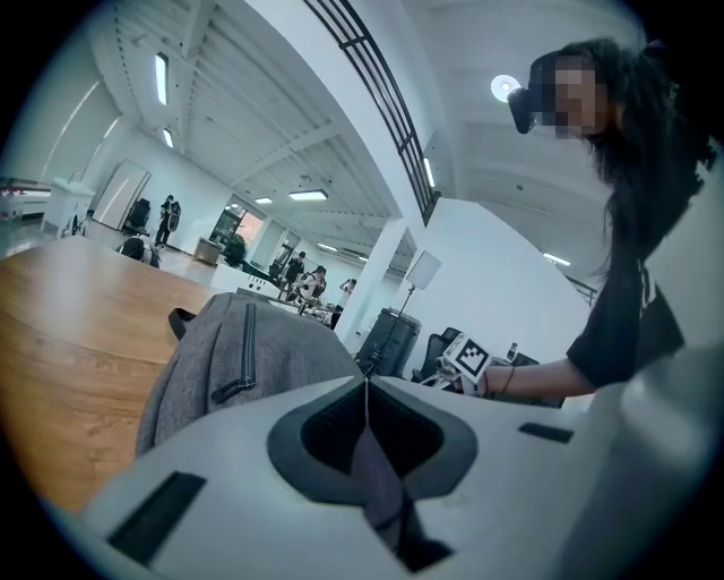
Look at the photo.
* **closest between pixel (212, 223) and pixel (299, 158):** pixel (299, 158)
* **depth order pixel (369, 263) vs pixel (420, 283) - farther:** pixel (369, 263)
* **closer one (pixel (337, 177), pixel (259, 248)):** pixel (337, 177)
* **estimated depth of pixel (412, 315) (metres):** 2.88
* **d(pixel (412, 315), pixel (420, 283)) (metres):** 1.03
